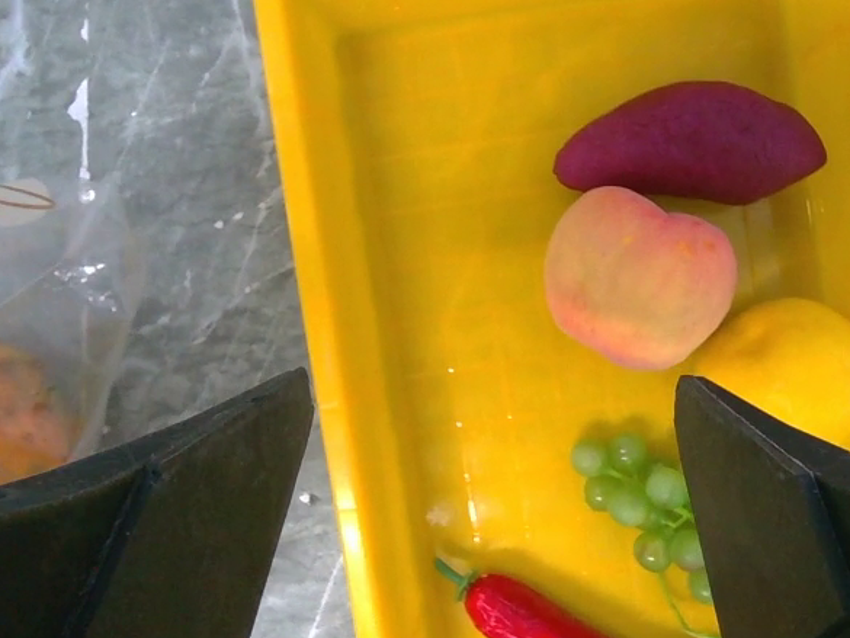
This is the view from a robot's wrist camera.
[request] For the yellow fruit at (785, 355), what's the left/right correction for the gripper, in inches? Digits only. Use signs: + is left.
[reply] -4.5
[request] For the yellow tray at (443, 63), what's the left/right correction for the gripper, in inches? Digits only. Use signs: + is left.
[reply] +1.2
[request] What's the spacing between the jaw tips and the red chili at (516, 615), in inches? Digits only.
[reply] 7.4
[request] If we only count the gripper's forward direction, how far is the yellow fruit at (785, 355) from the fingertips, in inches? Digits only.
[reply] 2.7
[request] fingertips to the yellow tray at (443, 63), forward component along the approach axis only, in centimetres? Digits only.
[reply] 20.7
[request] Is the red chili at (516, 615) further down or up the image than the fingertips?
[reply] down
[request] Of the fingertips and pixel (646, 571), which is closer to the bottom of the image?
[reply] pixel (646, 571)
